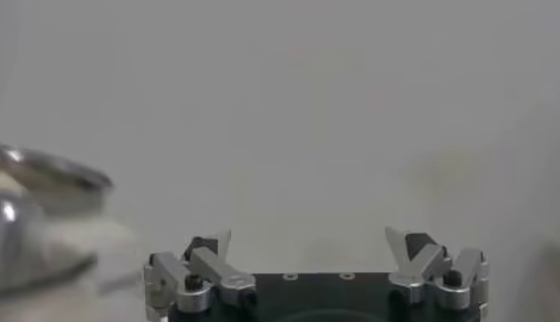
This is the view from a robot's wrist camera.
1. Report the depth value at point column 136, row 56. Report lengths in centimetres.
The depth is 72.7 centimetres.
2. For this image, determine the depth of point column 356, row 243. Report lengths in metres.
It's roughly 0.672 metres from the lens.
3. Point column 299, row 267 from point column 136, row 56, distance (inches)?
Best guess: 19.0 inches.
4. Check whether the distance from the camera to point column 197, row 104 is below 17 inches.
No
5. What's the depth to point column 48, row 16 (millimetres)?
Looks like 745 millimetres.
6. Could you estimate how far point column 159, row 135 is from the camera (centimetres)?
Its depth is about 71.7 centimetres.
